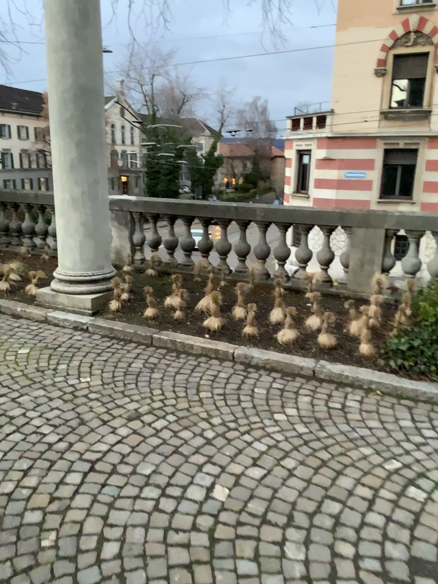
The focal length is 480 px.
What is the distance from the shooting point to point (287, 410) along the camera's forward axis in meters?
3.20

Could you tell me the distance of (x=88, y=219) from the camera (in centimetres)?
485

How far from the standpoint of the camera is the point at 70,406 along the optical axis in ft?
10.4

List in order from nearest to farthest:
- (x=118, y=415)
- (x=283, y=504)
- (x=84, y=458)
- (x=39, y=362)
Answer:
1. (x=283, y=504)
2. (x=84, y=458)
3. (x=118, y=415)
4. (x=39, y=362)

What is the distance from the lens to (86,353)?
13.2 ft

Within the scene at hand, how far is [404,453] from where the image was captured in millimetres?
2750

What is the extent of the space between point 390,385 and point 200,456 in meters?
1.63

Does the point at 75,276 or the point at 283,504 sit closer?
the point at 283,504

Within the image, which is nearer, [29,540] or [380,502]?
[29,540]

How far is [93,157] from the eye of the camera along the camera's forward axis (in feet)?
15.5

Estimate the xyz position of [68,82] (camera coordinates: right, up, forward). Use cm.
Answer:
(-140, 190, 451)

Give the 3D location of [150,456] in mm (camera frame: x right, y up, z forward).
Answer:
(-372, -940, 2654)

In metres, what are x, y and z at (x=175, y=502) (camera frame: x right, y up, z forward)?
(-0.20, -1.04, 2.31)

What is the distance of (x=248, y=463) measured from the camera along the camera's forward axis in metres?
2.62

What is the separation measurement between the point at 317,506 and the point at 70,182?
375cm

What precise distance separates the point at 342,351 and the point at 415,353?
21.8 inches

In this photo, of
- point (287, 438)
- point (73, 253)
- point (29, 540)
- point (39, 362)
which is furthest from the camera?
point (73, 253)

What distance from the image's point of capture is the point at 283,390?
349 centimetres

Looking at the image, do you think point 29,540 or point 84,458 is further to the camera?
point 84,458

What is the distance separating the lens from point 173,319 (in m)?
4.61

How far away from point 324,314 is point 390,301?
63 cm

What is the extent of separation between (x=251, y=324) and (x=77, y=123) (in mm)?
2528

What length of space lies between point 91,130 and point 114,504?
140 inches
